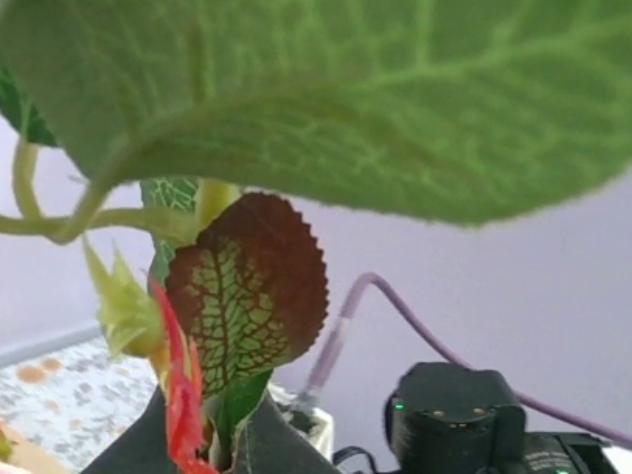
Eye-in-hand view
Where along the depth axis is the spot at <566, 327>, counting from the camera (millimetres)? Digits only.
835

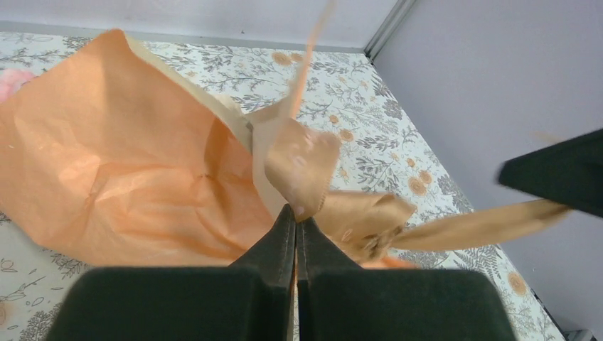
Where along the depth axis is the spot at <547, 322>, counting from the camera (millimetres)? Digits only.
508

